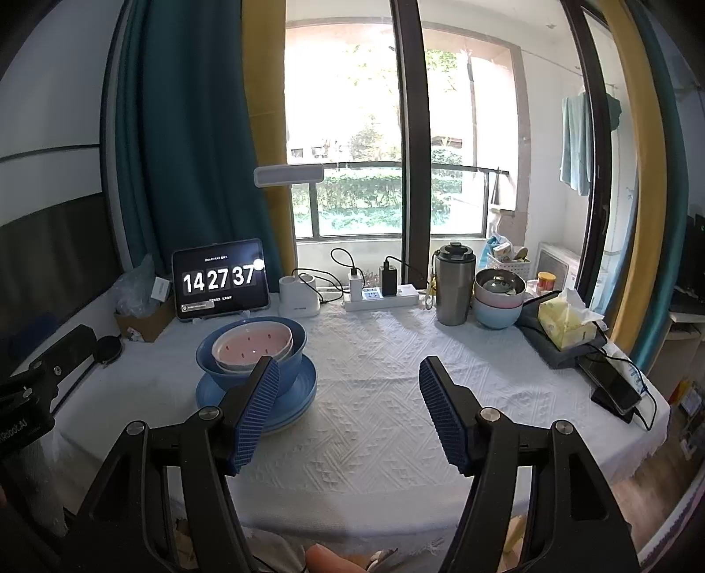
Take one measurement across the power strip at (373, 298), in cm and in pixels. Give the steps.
True size ≈ 18.5 cm
Endpoints: (343, 301), (418, 294)
Apparent size = √((418 − 343)² + (301 − 294)²) = 75 px
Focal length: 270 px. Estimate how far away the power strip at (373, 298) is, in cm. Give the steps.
Distance from the camera = focal length × true size ÷ apparent size = 270 × 18.5 ÷ 75 = 66.6 cm
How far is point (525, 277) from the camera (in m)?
0.584
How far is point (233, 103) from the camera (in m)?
0.459
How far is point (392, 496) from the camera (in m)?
0.238
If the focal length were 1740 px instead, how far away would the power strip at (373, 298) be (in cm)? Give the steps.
Distance from the camera = focal length × true size ÷ apparent size = 1740 × 18.5 ÷ 75 = 429.2 cm
